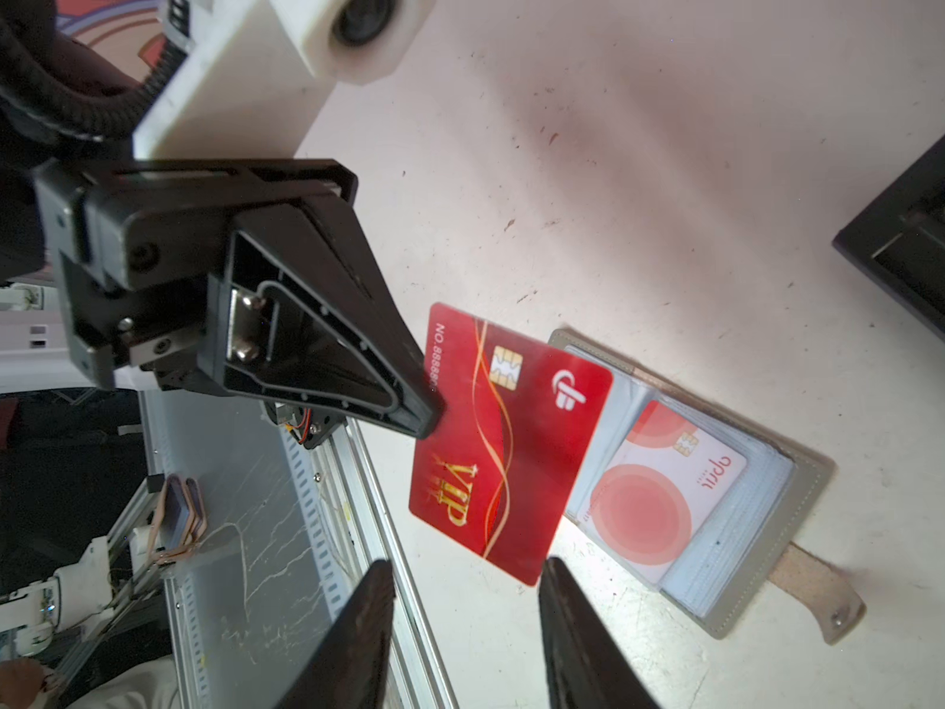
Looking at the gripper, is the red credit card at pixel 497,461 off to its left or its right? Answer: Right.
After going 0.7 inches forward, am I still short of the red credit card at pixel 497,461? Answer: Yep.
